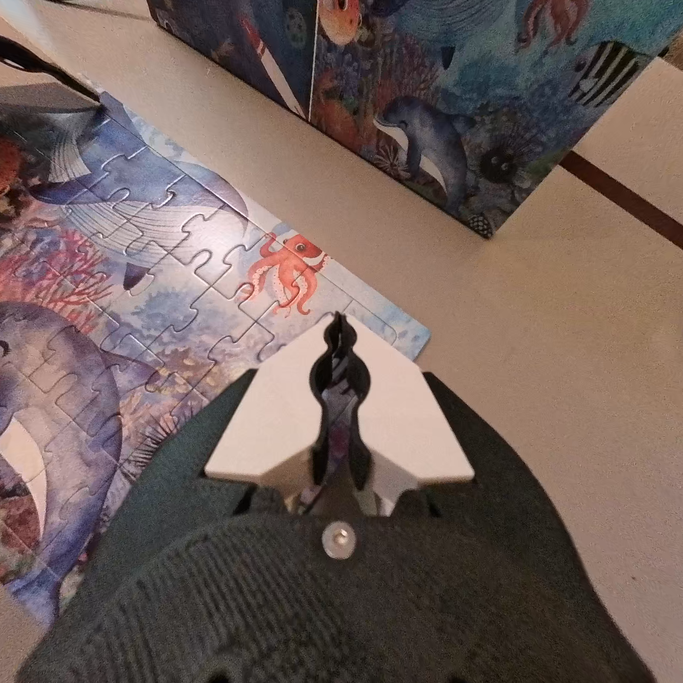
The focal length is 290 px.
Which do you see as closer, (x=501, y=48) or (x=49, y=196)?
(x=501, y=48)

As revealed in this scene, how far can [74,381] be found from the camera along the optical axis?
14.8cm

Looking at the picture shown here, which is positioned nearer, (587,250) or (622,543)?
(622,543)

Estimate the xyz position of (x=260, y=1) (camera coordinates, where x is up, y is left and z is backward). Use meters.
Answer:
(0.199, 0.047, -0.168)

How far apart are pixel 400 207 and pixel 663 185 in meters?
0.207

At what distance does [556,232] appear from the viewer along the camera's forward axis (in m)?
0.199

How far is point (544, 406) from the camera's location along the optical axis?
0.541 ft

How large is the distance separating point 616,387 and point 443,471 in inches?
6.95

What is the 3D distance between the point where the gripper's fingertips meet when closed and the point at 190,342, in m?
0.085

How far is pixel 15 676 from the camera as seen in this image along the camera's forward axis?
116 mm

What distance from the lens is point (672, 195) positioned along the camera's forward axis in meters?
0.215

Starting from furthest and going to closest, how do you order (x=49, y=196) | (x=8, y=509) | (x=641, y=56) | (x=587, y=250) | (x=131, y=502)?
1. (x=587, y=250)
2. (x=49, y=196)
3. (x=8, y=509)
4. (x=641, y=56)
5. (x=131, y=502)

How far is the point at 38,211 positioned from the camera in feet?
0.565

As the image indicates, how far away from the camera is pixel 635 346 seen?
179 millimetres

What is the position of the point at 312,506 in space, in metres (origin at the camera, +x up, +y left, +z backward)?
(-0.081, 0.014, -0.141)

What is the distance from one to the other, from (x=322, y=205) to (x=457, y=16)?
0.105m

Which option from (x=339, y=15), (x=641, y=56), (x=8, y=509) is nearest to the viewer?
(x=641, y=56)

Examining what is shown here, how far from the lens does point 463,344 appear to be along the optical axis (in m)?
0.171

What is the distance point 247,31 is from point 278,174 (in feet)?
0.292

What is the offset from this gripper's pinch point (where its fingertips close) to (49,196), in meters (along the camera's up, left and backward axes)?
(0.075, 0.179, -0.023)

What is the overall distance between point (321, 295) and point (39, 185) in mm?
187

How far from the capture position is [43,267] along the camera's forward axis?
0.163 metres

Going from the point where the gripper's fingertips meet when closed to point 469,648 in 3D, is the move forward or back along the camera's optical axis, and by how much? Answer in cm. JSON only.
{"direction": "back", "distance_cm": 11.4}

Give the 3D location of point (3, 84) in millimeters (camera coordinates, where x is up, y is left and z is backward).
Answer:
(139, 182, -155)

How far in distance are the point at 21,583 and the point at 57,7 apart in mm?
382

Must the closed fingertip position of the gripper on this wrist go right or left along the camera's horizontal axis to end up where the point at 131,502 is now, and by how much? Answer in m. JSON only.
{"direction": "left", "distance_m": 0.043}

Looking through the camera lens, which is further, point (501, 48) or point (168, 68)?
point (168, 68)
